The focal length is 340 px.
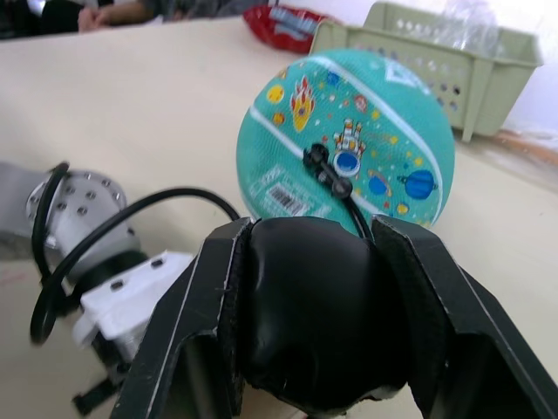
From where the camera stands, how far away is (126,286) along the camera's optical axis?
0.17 m

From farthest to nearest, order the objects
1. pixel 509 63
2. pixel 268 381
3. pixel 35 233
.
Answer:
1. pixel 509 63
2. pixel 35 233
3. pixel 268 381

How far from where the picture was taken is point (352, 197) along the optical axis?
0.771 feet

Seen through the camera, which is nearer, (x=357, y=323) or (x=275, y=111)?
(x=357, y=323)

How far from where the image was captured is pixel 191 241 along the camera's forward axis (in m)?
0.29

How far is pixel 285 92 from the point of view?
0.793ft

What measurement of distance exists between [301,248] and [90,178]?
0.20 m

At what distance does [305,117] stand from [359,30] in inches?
12.80

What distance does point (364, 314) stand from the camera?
68 millimetres

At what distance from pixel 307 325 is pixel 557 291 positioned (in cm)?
33.5

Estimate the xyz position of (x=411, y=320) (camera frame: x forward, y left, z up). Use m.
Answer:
(0.068, -0.027, -0.023)

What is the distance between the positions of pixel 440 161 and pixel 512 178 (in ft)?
0.90

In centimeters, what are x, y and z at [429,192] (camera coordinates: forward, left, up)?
(22.6, -10.0, 1.0)

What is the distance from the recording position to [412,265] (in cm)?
6.7

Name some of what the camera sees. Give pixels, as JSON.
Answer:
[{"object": "needle", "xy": [315, 158]}]

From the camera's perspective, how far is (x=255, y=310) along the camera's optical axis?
0.07m

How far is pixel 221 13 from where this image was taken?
1004mm

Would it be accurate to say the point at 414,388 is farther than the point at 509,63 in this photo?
No
